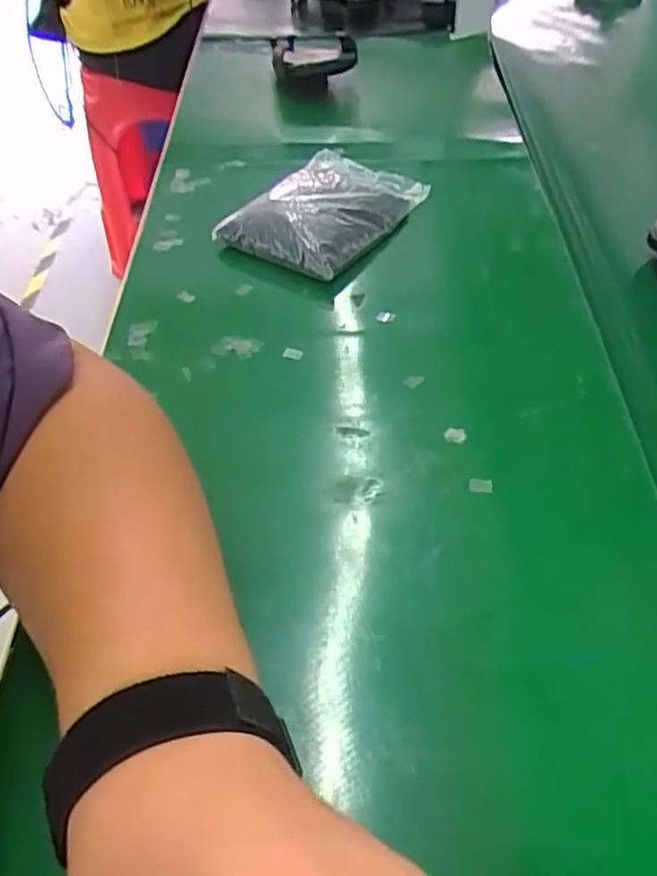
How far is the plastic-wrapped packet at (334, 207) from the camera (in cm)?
56.9
